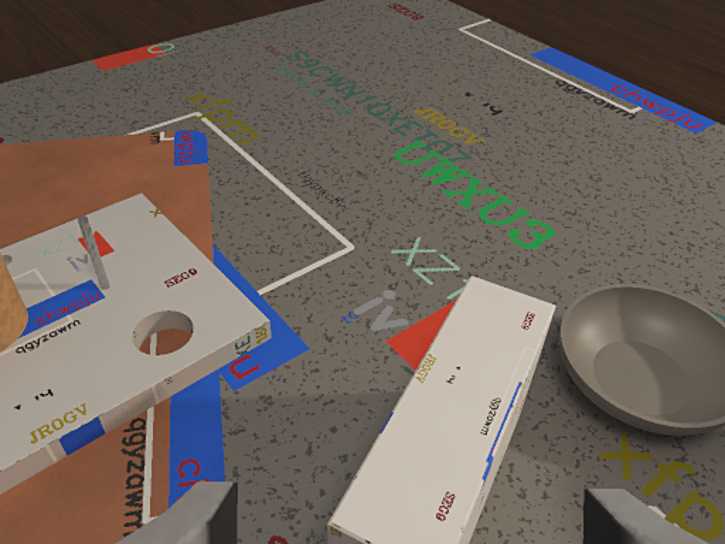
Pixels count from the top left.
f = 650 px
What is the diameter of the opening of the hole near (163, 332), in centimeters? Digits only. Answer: 2.9
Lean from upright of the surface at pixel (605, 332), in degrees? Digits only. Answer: 61
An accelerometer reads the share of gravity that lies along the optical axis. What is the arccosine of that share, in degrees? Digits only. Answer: 47
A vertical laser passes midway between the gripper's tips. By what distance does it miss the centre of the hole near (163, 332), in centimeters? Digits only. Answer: 16.7
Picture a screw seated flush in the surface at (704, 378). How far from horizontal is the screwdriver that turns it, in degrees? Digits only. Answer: 60
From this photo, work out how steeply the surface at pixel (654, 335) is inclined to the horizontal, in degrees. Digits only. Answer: 29
